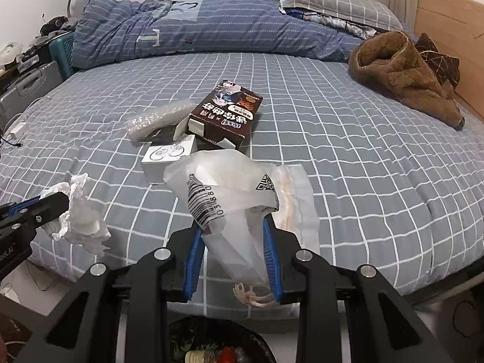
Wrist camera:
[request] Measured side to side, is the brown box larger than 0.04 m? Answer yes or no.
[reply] Yes
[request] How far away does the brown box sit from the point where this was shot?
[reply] ~0.326 m
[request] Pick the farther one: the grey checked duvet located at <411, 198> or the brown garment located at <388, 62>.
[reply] The brown garment
